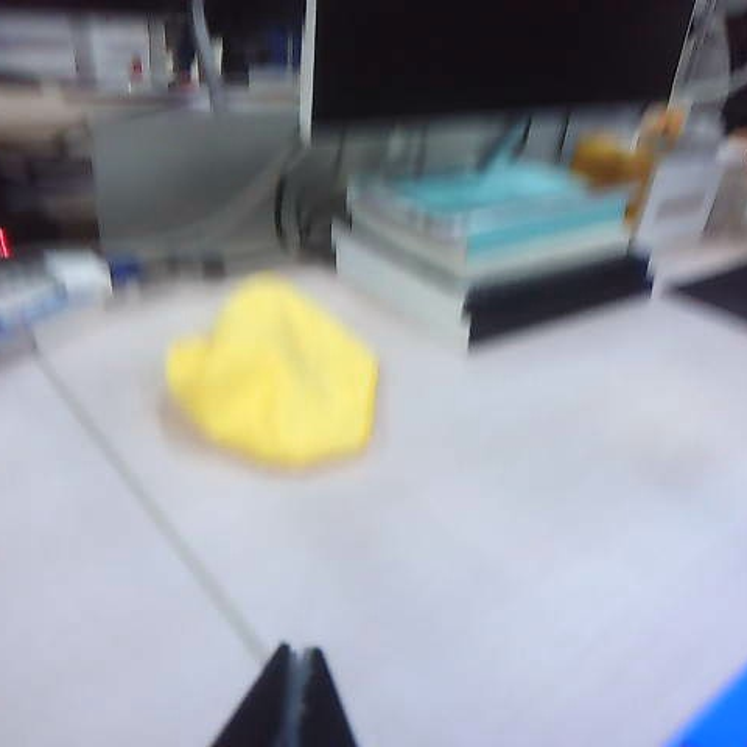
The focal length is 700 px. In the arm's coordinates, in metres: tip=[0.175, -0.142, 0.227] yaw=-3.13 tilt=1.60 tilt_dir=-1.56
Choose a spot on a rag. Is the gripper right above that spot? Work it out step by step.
Rag: pixel (273, 388)
Where the gripper would land: below the picture
Gap right in the picture ≈ -0.054 m
Gap up in the picture ≈ 0.363 m
Picture right, in the arm's axes = (cos(yaw), sin(yaw)) = (cos(-3.13), sin(-3.13)) = (-1.000, -0.012)
Picture up, in the arm's axes = (-sin(yaw), cos(yaw)) = (0.012, -1.000)
Move = gap right × picture right + gap up × picture up = -0.054 × (-1.000, -0.012) + 0.363 × (0.012, -1.000) = (0.058, -0.362) m
New position = tip + move = (0.175, -0.142) + (0.058, -0.362) = (0.233, -0.504) m
Length of the move = √(0.058² + (-0.362)²) = 0.367 m
Lined up (within 0.02 m)? 0.367 ≥ 0.02, so no
